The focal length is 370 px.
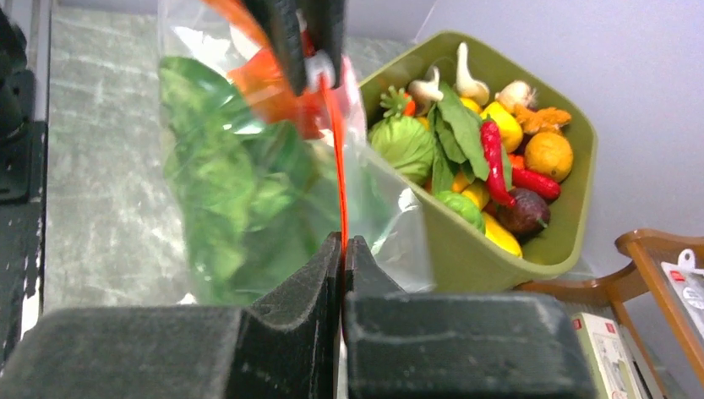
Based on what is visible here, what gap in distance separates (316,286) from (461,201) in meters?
0.284

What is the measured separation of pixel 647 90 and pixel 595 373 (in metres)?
0.387

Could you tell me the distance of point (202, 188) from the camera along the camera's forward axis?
0.543 ft

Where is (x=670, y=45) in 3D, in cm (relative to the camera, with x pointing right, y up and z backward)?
(42.2, 20.4, -46.9)

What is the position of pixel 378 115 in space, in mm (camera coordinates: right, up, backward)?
(34, 109, -475)

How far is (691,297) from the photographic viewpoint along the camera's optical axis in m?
0.370

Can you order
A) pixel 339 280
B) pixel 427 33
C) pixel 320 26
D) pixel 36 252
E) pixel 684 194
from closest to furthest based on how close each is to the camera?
1. pixel 339 280
2. pixel 320 26
3. pixel 36 252
4. pixel 684 194
5. pixel 427 33

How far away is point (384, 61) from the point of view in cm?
77.5

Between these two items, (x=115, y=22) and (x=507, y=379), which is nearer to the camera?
(x=507, y=379)

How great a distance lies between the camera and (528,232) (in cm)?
43.3

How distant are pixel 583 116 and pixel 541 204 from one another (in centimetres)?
20.2

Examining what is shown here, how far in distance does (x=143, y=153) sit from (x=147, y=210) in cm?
8.4

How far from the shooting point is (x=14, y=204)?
0.365 meters

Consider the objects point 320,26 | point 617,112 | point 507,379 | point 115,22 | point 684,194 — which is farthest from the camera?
point 115,22

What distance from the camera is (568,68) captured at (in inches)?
23.23

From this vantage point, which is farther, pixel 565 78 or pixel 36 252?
pixel 565 78

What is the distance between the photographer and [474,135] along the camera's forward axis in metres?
0.466

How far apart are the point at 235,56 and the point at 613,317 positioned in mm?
579

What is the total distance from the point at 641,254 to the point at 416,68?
1.186 ft

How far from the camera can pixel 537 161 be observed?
0.480 metres

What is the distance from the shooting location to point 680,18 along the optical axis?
458 mm

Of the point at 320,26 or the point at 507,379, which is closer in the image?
the point at 507,379

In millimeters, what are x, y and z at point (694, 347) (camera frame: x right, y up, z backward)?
(315, -136, -328)
